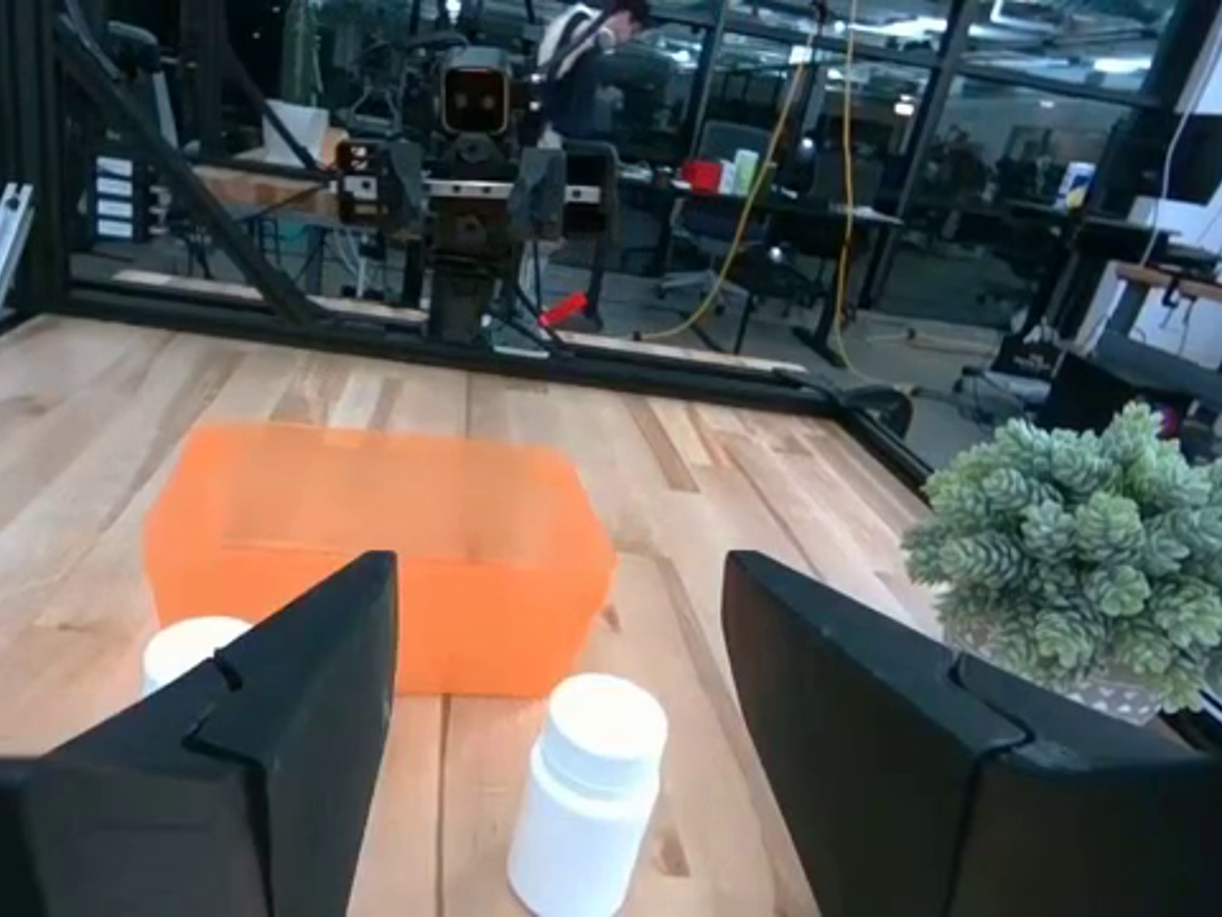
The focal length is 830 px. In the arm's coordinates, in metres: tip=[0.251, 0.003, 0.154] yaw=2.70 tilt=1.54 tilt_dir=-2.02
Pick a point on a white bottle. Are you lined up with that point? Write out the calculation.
White bottle: at (599, 747)
Where the gripper would land if lowered vertically: below the picture
Offset right in the picture ≈ 0.029 m
Offset up in the picture ≈ 0.089 m
Picture right, in the arm's axes = (cos(yaw), sin(yaw)) = (cos(2.70), sin(2.70)) = (-0.904, 0.427)
Picture up, in the arm's axes = (-sin(yaw), cos(yaw)) = (-0.427, -0.904)
Move = offset right × picture right + offset up × picture up = 0.029 × (-0.904, 0.427) + 0.089 × (-0.427, -0.904) = (-0.064, -0.068) m
Goal = tip + move = (0.251, 0.003) + (-0.064, -0.068) = (0.187, -0.065) m
Distance to move = √((-0.064)² + (-0.068)²) = 0.093 m
Lined up (within 0.02 m)? 0.093 ≥ 0.02, so no
